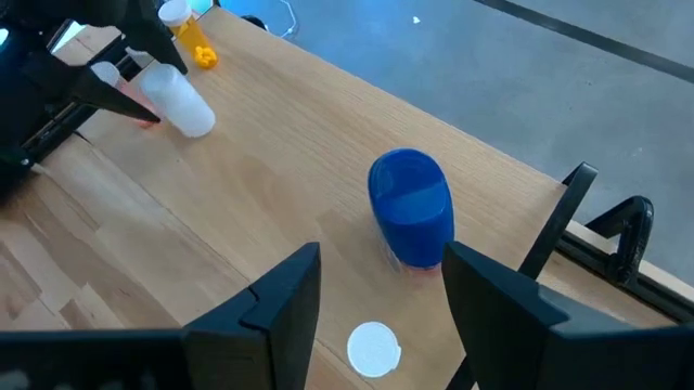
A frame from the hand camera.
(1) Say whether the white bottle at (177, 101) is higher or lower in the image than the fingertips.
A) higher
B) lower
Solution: A
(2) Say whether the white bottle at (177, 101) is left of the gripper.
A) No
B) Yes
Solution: B
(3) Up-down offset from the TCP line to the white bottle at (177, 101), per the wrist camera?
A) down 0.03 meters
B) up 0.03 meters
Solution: B
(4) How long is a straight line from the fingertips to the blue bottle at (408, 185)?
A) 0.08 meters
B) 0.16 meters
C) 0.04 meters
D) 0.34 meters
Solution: A
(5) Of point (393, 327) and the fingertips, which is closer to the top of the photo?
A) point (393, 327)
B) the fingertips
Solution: B
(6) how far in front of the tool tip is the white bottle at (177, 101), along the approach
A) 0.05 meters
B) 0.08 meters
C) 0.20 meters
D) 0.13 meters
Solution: C
